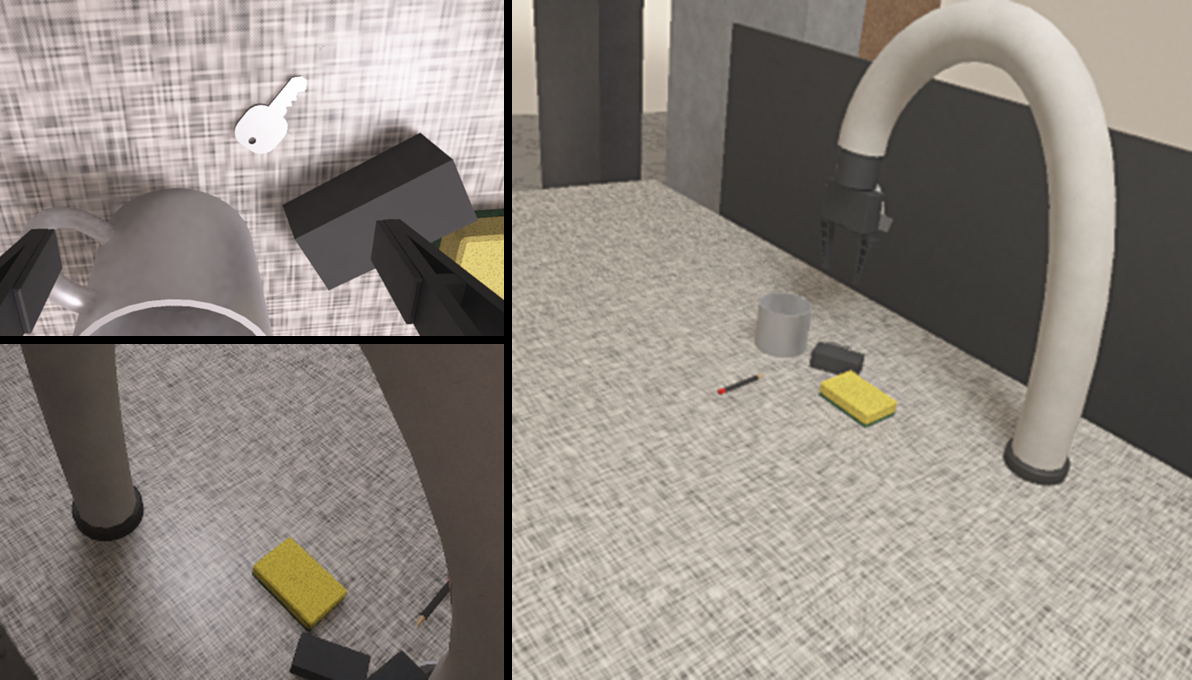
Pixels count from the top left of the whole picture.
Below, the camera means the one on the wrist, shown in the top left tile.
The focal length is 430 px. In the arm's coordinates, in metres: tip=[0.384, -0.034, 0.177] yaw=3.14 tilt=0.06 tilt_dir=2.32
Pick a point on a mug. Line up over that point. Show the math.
Mug: at (164, 269)
Spot straight below the gripper: (201, 86)
Gap right in the picture ≈ -0.018 m
Gap up in the picture ≈ -0.054 m
Picture right, in the arm's axes = (cos(yaw), sin(yaw)) = (cos(3.14), sin(3.14)) = (-1.000, 0.002)
Picture up, in the arm's axes = (-sin(yaw), cos(yaw)) = (-0.002, -1.000)
Move = gap right × picture right + gap up × picture up = -0.018 × (-1.000, 0.002) + (-0.054) × (-0.002, -1.000) = (0.018, 0.054) m
Goal = tip + move = (0.384, -0.034) + (0.018, 0.054) = (0.402, 0.020) m
Distance to move = √(0.018² + 0.054²) = 0.057 m
Lined up before the move (within 0.02 m)? 0.057 ≥ 0.02, so no
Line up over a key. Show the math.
Key: at (268, 119)
Spot straight below the gripper: (201, 86)
Gap right in the picture ≈ 0.031 m
Gap up in the picture ≈ -0.017 m
Picture right, in the arm's axes = (cos(yaw), sin(yaw)) = (cos(3.14), sin(3.14)) = (-1.000, 0.002)
Picture up, in the arm's axes = (-sin(yaw), cos(yaw)) = (-0.002, -1.000)
Move = gap right × picture right + gap up × picture up = 0.031 × (-1.000, 0.002) + (-0.017) × (-0.002, -1.000) = (-0.031, 0.017) m
Goal = tip + move = (0.384, -0.034) + (-0.031, 0.017) = (0.353, -0.017) m
Distance to move = √((-0.031)² + 0.017²) = 0.035 m
Lined up before the move (within 0.02 m)? 0.035 ≥ 0.02, so no
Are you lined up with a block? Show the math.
Block: at (372, 196)
Spot straight below the gripper: (201, 86)
Gap right in the picture ≈ 0.077 m
Gap up in the picture ≈ -0.048 m
Picture right, in the arm's axes = (cos(yaw), sin(yaw)) = (cos(3.14), sin(3.14)) = (-1.000, 0.002)
Picture up, in the arm's axes = (-sin(yaw), cos(yaw)) = (-0.002, -1.000)
Move = gap right × picture right + gap up × picture up = 0.077 × (-1.000, 0.002) + (-0.048) × (-0.002, -1.000) = (-0.077, 0.048) m
Goal = tip + move = (0.384, -0.034) + (-0.077, 0.048) = (0.307, 0.014) m
Distance to move = √((-0.077)² + 0.048²) = 0.091 m
Lined up (within 0.02 m)? 0.091 ≥ 0.02, so no
